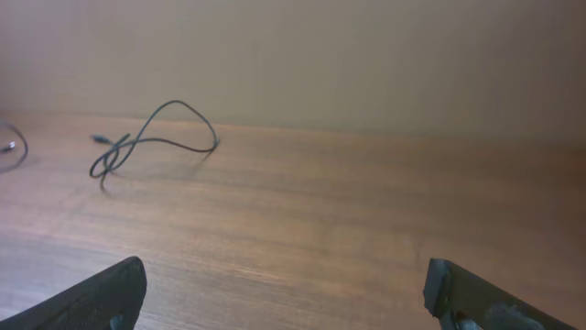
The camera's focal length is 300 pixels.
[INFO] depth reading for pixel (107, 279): 7.5cm.
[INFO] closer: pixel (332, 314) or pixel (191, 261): Pixel (332, 314).
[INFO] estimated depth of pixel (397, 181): 44.2cm.
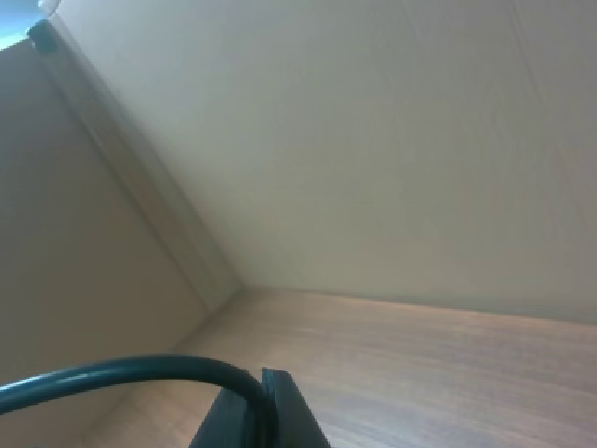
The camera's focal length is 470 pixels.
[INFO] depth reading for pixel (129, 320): 101.2cm.
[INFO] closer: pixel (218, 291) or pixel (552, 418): Pixel (552, 418).
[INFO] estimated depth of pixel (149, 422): 85.8cm.
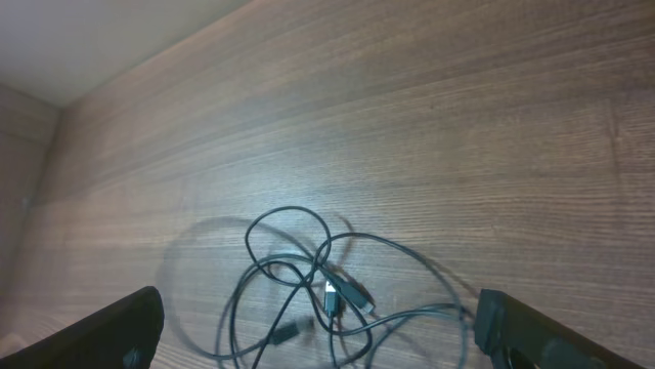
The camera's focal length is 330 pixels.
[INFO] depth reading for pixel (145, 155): 56.8cm.
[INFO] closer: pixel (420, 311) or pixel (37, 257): Pixel (420, 311).
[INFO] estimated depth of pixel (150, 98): 61.5cm.
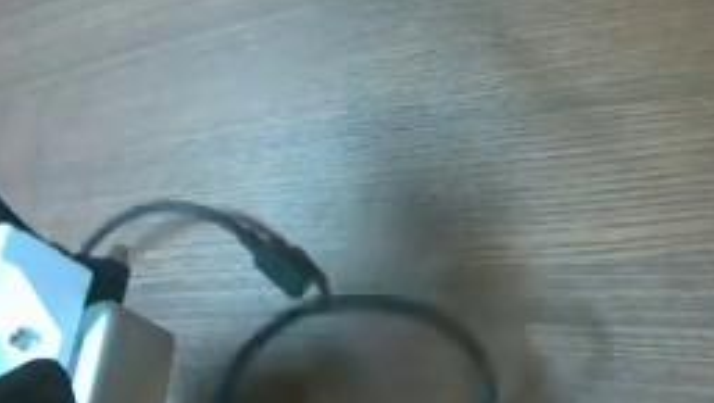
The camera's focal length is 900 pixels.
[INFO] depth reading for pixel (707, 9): 27.3cm.
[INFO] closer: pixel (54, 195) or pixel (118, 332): Pixel (118, 332).
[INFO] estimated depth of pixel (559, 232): 29.4cm.
